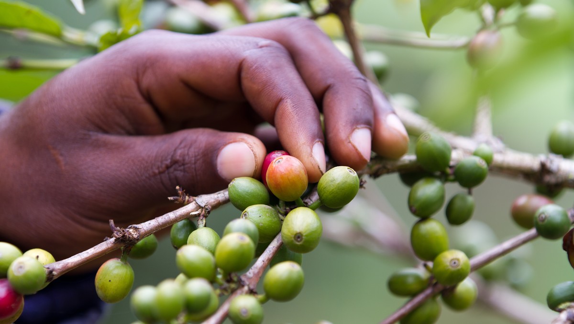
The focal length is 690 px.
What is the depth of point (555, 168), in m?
0.300
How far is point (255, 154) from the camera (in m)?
0.259
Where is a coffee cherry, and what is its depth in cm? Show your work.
Pixel: (301, 230)
Edges: (298, 252), (304, 207)
Apparent size = √((304 − 298)² + (252 − 207)²) = 45 px
Physical size ≈ 1.5 cm
Distance = focal length × physical size / apparent size = 690 × 1.5 / 45 = 23.0 cm
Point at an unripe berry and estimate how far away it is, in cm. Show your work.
Pixel: (287, 178)
Edges: (281, 156), (293, 200)
Apparent size = √((293 − 281)² + (200 − 156)²) = 46 px
Physical size ≈ 1.5 cm
Distance = focal length × physical size / apparent size = 690 × 1.5 / 46 = 22.5 cm
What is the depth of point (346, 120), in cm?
26.3
